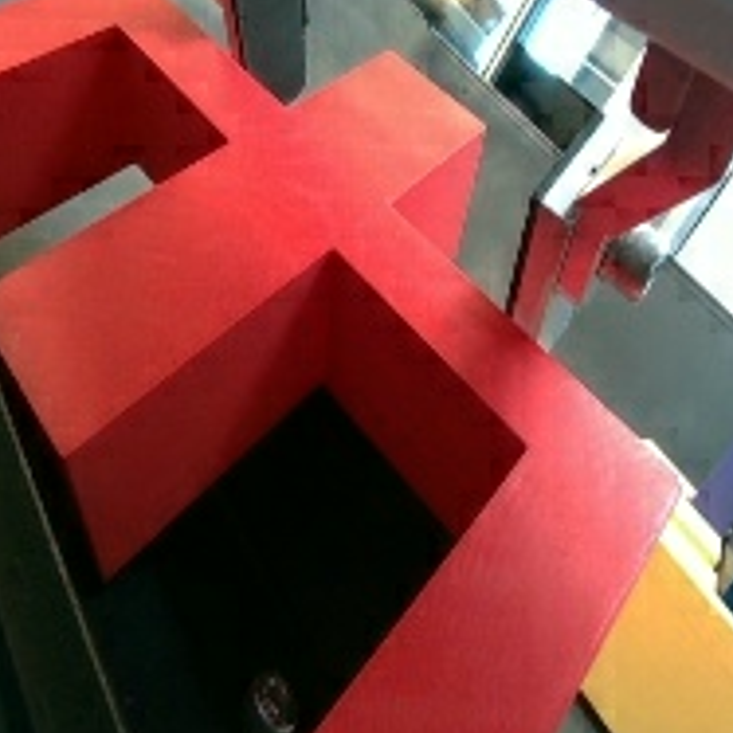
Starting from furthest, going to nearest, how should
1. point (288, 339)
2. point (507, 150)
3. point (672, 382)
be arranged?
1. point (507, 150)
2. point (672, 382)
3. point (288, 339)

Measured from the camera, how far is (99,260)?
102 millimetres

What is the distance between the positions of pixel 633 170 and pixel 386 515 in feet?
0.237

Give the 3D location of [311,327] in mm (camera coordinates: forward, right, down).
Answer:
(117, -10, -6)

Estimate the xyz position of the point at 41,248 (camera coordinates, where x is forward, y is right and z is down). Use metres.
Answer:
(0.178, -0.097, -0.026)

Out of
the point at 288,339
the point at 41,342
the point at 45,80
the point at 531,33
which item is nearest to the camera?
the point at 41,342

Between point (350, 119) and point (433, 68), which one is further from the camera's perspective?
point (433, 68)

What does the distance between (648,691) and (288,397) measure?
16.4 cm

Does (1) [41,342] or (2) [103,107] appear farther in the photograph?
(2) [103,107]

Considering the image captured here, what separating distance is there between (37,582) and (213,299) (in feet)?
0.154

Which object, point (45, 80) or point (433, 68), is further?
point (433, 68)

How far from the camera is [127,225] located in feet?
0.350

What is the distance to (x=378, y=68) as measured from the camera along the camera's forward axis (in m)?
0.142

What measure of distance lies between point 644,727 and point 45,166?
22.5 cm

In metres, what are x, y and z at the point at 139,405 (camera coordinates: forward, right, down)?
(0.090, -0.034, 0.004)

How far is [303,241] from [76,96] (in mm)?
71

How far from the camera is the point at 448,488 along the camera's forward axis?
4.48 inches

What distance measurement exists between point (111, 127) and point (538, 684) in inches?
5.36

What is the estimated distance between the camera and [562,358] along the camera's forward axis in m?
0.530

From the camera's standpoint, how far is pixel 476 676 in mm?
76

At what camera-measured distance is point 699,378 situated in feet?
1.610

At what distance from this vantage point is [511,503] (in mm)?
89

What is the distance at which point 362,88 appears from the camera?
13.8 centimetres
